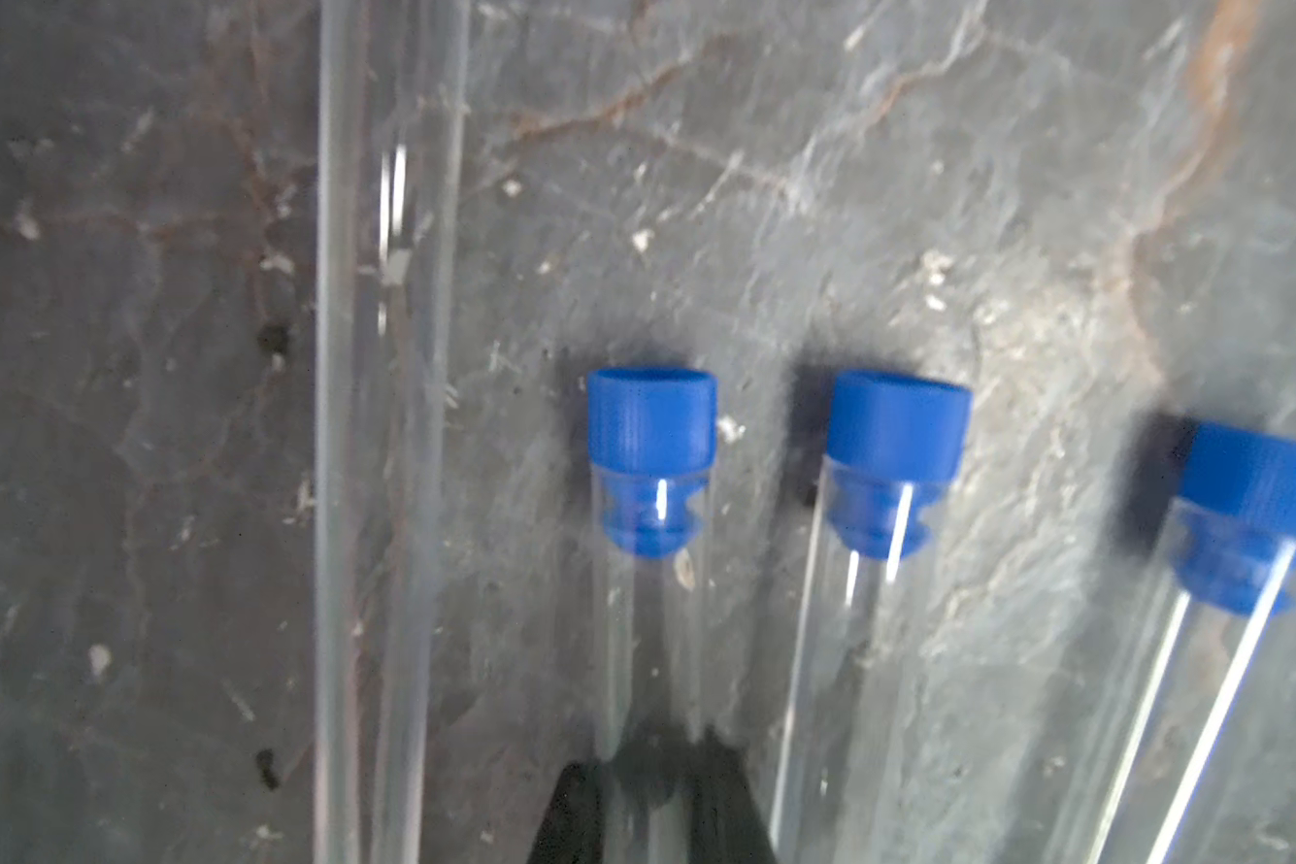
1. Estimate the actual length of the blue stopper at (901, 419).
0.9 in or so.
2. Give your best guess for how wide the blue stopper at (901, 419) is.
0.6 in, roughly.
